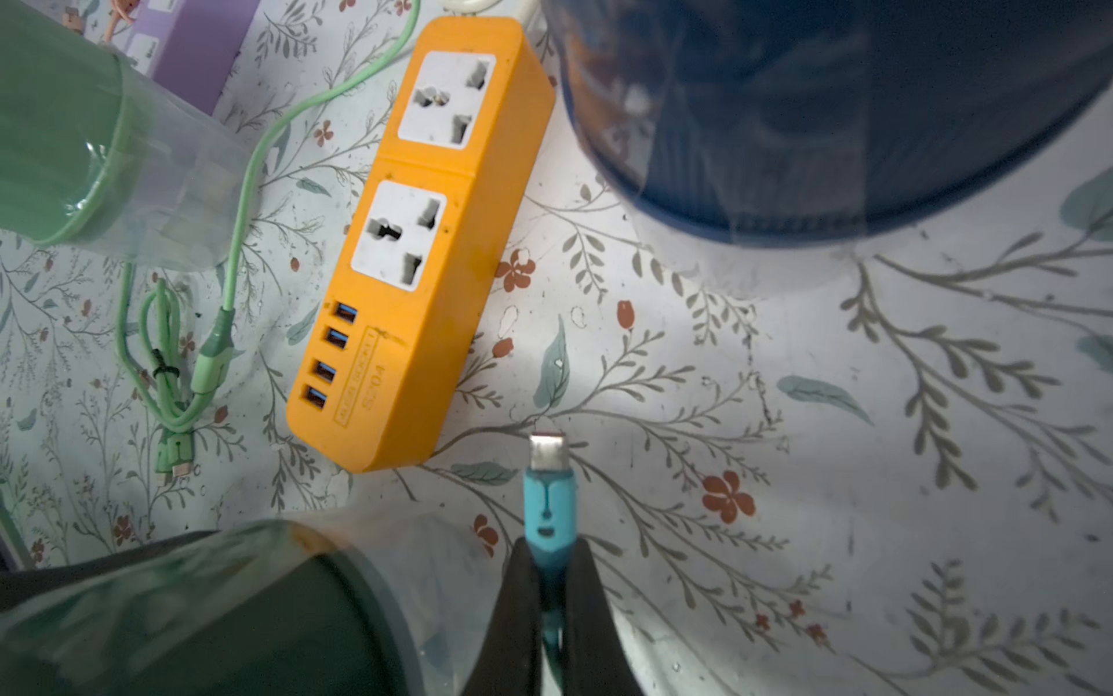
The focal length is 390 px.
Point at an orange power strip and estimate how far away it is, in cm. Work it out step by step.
Position in the image: (403, 303)
Endpoints: (353, 218), (496, 268)
Size in pixels = sqrt((496 - 353)**2 + (268 - 218)**2) = 151 px
True size ~ 5.7 cm
Depth = focal length * true size / size in pixels = 390 * 5.7 / 151 = 14.7 cm
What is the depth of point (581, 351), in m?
0.143
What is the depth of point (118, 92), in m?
0.164
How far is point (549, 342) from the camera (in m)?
0.148
